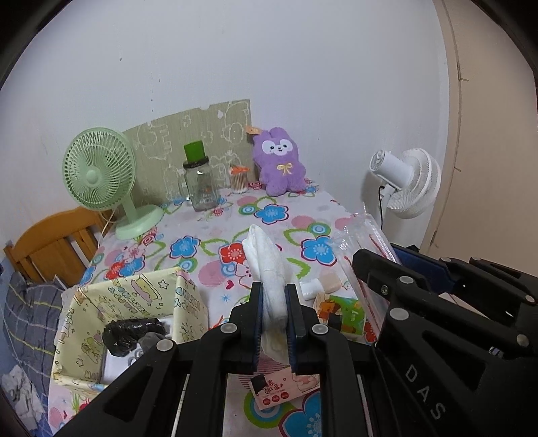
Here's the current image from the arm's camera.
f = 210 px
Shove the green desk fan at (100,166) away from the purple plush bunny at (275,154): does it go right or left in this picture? left
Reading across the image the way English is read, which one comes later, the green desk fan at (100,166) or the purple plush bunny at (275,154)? the purple plush bunny
